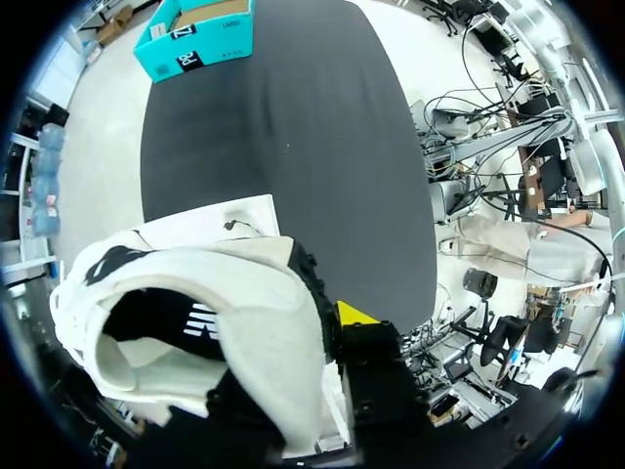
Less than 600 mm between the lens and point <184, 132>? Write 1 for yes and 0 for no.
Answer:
1
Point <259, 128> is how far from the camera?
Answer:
Estimated at 390 mm.
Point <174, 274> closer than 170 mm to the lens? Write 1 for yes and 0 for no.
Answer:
1
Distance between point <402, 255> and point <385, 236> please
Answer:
Roughly 72 mm in a straight line.
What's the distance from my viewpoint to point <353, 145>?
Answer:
Close to 437 mm.
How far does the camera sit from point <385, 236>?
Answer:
Roughly 462 mm from the viewpoint.
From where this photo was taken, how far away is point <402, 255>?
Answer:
It's 476 mm away.
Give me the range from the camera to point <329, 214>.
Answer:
Looks like 431 mm.
